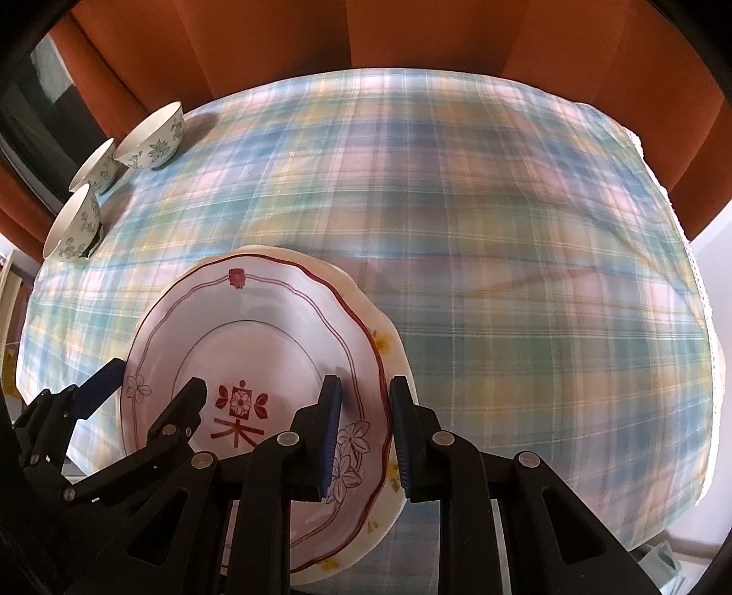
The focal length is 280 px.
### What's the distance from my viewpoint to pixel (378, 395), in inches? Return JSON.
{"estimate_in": 4.1}

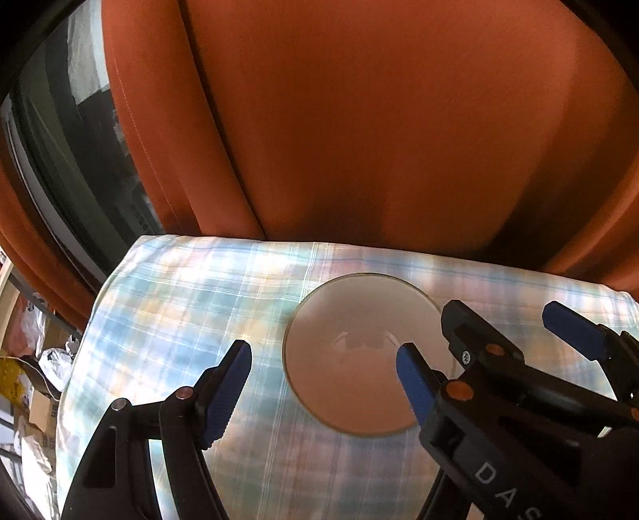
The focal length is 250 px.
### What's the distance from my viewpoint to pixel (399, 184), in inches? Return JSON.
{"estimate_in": 9.3}

